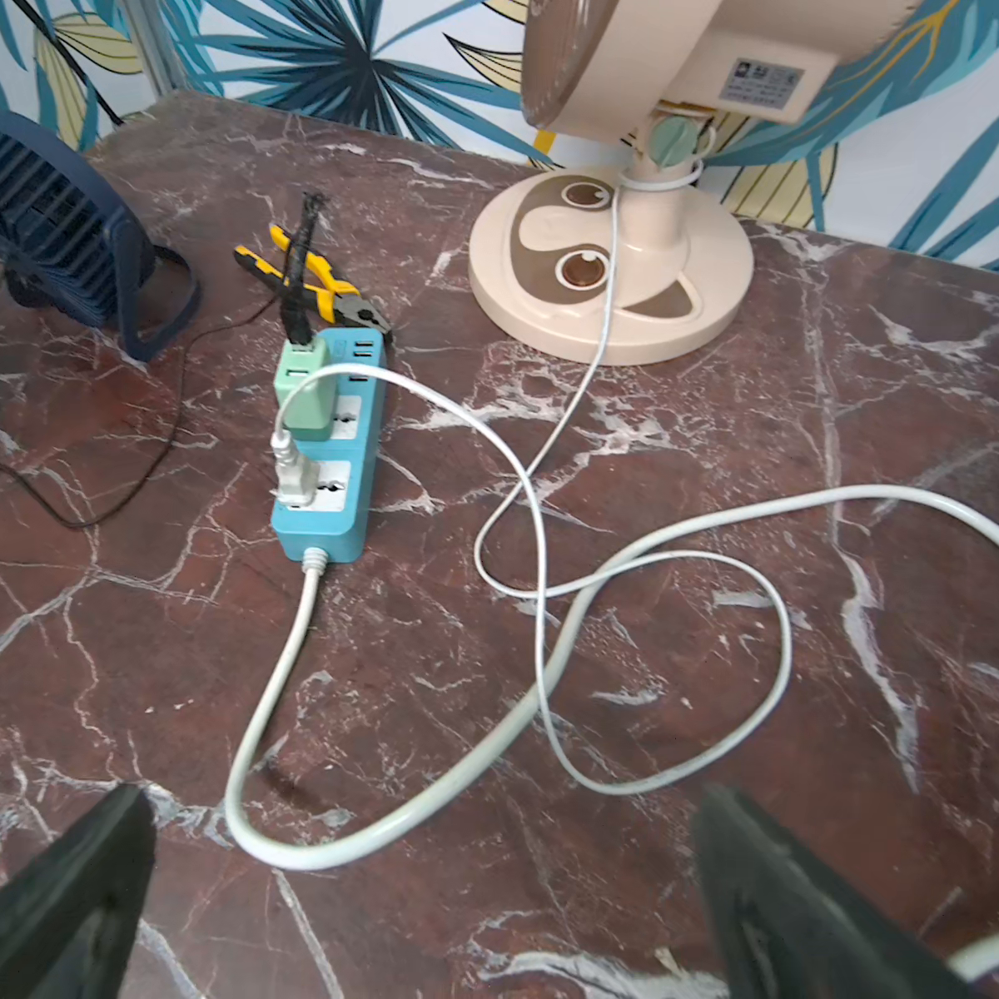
Forward distance along the gripper's axis, fingertips to the light blue power strip? Give it in centimeters.

21.2 cm

Where does the pliers sit, left or right, with respect to the gripper?

left

fingers to the beige desk fan how far
Give it in centimeters.

30.4 cm

In the left-right direction, how far is the grey-white plug from the fingers? Give it in centimeters.

7.1 cm to the left

